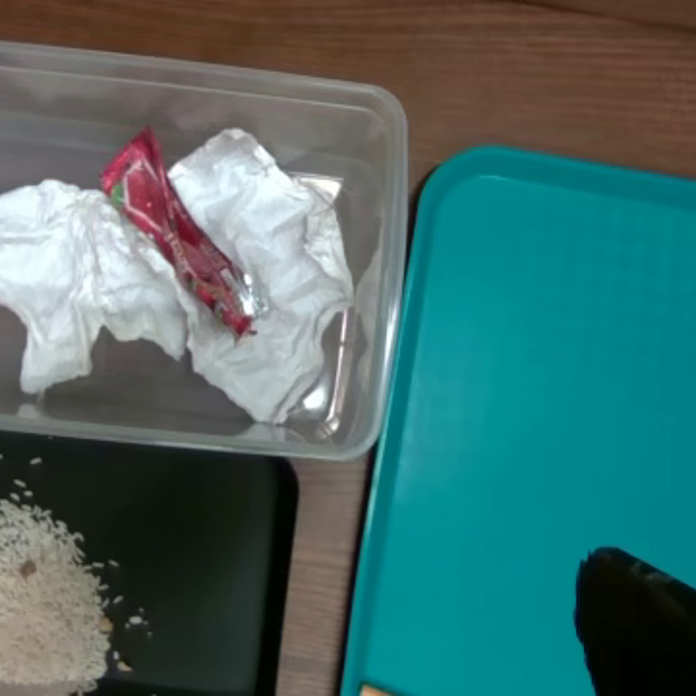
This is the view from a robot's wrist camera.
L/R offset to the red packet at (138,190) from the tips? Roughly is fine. Left 8 centimetres
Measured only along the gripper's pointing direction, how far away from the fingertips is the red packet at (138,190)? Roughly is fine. 30 centimetres
